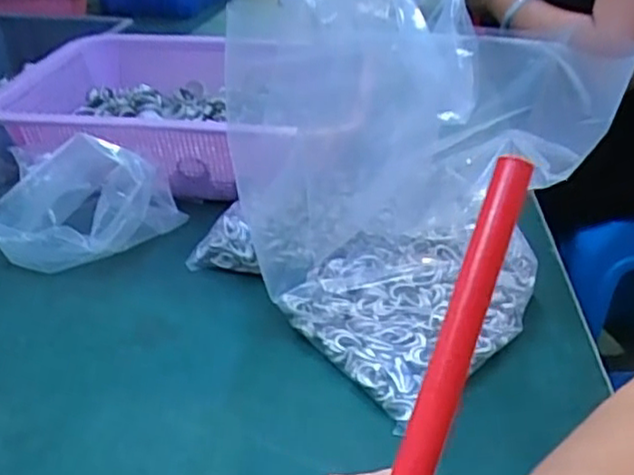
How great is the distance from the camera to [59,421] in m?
0.361

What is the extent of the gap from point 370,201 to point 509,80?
152mm

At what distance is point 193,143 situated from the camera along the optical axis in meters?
0.504

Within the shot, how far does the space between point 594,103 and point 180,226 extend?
1.021 ft

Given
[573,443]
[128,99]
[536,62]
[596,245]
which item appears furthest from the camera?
[596,245]

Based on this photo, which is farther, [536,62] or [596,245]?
[596,245]

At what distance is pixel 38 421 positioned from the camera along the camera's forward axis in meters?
0.361

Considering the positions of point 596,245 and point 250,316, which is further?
point 596,245

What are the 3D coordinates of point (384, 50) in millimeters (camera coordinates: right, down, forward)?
(33, -92, 328)

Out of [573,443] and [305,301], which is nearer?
[573,443]

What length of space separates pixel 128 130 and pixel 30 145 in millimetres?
95

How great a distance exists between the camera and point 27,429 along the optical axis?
14.01 inches

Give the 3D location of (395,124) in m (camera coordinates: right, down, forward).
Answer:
(0.044, -0.063, 0.376)

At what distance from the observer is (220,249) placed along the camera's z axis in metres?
0.471

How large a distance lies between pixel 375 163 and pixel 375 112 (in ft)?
0.217

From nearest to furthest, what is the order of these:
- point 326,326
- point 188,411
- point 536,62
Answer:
point 536,62
point 188,411
point 326,326

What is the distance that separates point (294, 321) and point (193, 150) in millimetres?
176

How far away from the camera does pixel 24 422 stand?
0.360 metres

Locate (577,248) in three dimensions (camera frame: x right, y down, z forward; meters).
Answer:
(0.381, 0.017, 0.984)

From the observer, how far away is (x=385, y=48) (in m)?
0.326

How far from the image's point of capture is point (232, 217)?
1.559ft

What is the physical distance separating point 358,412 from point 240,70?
0.418 meters

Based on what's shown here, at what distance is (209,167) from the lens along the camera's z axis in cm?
52.9
